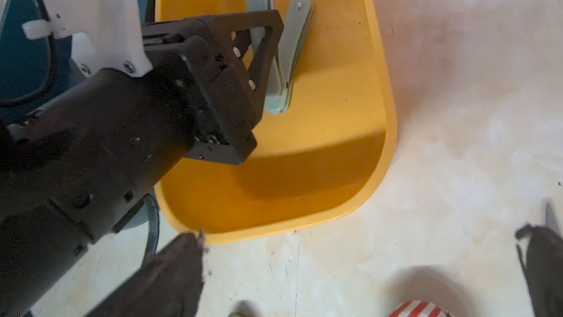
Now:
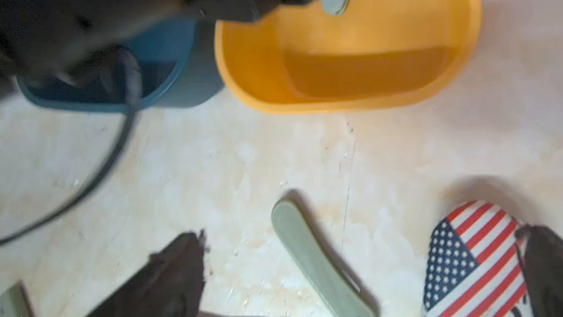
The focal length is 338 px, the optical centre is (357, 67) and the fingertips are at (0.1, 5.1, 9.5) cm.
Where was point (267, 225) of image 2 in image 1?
out of view
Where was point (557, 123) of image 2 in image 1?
[485, 204]
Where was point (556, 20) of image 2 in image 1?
[474, 100]
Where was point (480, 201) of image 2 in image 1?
[416, 301]
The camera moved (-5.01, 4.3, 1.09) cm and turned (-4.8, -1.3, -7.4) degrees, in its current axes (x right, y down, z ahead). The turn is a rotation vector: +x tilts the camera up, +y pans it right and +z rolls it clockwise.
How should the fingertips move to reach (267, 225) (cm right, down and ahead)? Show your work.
In image 1: out of view, so can't triangulate
Estimated depth ≈ 25.3 cm
Right of the camera ≈ -6.8 cm
Down from the camera ≈ 11.1 cm
From the fingertips = (right, down, depth) - fingertips = (-6.8, 11.1, 25.3) - (0.1, 5.1, 9.5) = (-6.9, 6.0, 15.8) cm
Between the fingers? no
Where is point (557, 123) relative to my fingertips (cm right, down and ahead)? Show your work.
In image 1: (485, 204)
Lens distortion: small
With the camera's turn undone = (485, 204) rotated by (4.8, 1.3, 7.4) degrees = (473, 188)
Disparity in x = 473 - 557 = -84 px
Pixels from centre = 473 - 357 = 116 px
Depth = (focal length × move right - pixels from centre × move ahead) / disparity = (338 × (-5.01) - 116 × 1.09) / (-84) = (-1693.38 - 126.44) / (-84) = -1819.82 / (-84) = 21.7 cm
Right of the camera ≈ 12.8 cm
Down from the camera ≈ 3.4 cm
From the fingertips = (right, down, depth) - fingertips = (12.8, 3.4, 21.7) - (0.1, 5.1, 9.5) = (12.7, -1.7, 12.2) cm
Between the fingers? no
